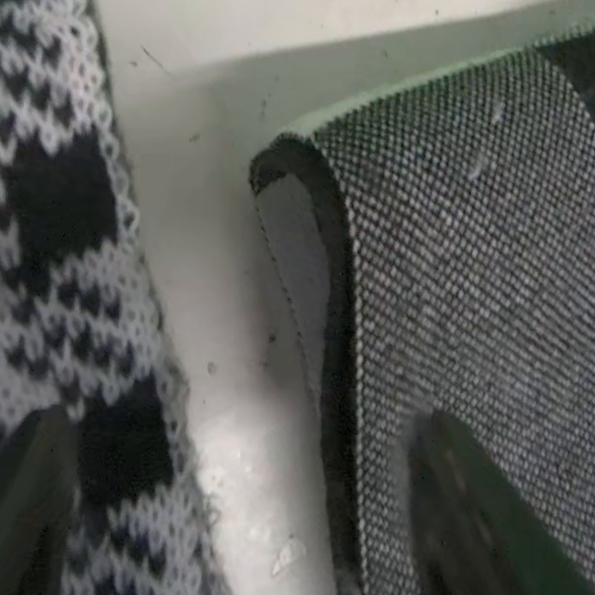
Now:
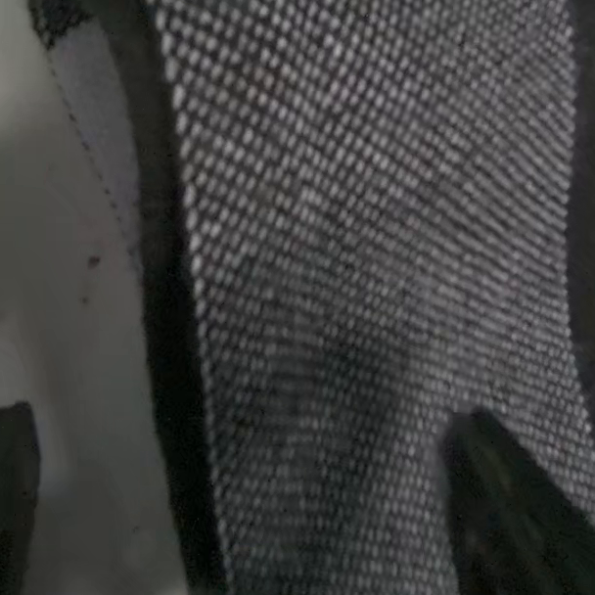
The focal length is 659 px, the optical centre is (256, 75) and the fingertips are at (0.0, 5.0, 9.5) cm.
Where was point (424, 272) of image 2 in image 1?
[505, 371]
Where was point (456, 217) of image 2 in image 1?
[528, 334]
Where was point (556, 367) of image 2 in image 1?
out of view
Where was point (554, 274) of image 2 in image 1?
out of view
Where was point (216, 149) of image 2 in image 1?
[375, 278]
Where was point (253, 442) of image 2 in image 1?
[385, 469]
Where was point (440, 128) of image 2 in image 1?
[516, 273]
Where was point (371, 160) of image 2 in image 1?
[468, 290]
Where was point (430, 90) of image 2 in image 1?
[509, 247]
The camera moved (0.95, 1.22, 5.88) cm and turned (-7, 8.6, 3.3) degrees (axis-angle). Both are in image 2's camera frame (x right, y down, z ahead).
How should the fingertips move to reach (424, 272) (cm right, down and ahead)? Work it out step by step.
In image 1: (505, 371)
Lens distortion: small
Without the rotation = (505, 371) rotated by (7, -8.6, -3.3) degrees = (402, 258)
Parallax in x = 402 - 424 = -22 px
Pixels from centre = 402 - 256 = 146 px
Depth = (focal length × move right - pixels from centre × move ahead) / parallax = (659 × 0.95 - 146 × 5.88) / (-22) = (626.05 - 858.48) / (-22) = -232.43 / (-22) = 10.6 cm
Right of the camera ≈ 2.7 cm
Down from the camera ≈ 2.9 cm
Offset = (right, down, depth) - fingertips = (2.7, 2.9, 10.6) - (0.0, 5.0, 9.5) = (2.7, -2.1, 1.1) cm
Between the fingers? no
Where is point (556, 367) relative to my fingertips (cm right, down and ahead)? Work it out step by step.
In image 1: out of view, so can't triangulate
Depth ≈ 12.5 cm
Right of the camera ≈ 5.7 cm
Down from the camera ≈ 5.2 cm
Offset = (right, down, depth) - fingertips = (5.7, 5.2, 12.5) - (0.0, 5.0, 9.5) = (5.7, 0.2, 3.0) cm
Between the fingers? no
